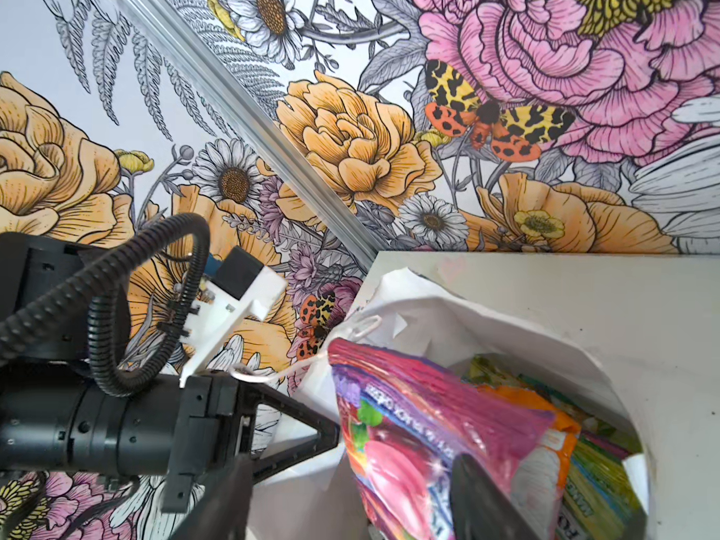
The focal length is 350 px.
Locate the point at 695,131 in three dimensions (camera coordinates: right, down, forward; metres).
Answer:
(0.278, -0.108, 0.298)

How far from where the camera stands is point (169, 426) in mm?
203

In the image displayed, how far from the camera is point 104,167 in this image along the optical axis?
0.45 m

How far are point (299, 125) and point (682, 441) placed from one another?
0.56 m

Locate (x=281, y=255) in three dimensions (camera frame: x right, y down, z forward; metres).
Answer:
(-0.141, -0.023, 0.623)

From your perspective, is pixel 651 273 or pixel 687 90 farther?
pixel 651 273

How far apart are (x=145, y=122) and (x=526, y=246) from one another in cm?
56.2

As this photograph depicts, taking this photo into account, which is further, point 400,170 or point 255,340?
point 255,340

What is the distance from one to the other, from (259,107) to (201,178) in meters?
0.14

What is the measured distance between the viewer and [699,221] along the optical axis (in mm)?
360

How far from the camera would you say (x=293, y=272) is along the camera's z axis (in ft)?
2.10

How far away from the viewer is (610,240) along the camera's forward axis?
17.08 inches

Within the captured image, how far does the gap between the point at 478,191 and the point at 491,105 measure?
126 mm

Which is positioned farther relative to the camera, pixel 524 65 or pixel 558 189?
pixel 558 189

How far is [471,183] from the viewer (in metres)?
0.47

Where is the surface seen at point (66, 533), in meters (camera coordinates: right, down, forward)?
(-0.374, 0.312, 0.438)

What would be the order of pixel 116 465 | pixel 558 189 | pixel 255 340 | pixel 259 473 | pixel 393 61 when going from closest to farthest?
pixel 116 465 → pixel 259 473 → pixel 393 61 → pixel 558 189 → pixel 255 340

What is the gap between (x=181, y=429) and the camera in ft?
0.62

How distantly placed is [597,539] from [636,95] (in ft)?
1.01

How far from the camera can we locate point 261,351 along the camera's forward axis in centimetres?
60.9

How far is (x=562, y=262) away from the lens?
0.47m

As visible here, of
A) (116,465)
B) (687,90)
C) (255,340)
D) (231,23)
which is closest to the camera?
(116,465)

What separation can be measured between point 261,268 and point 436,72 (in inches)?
10.55
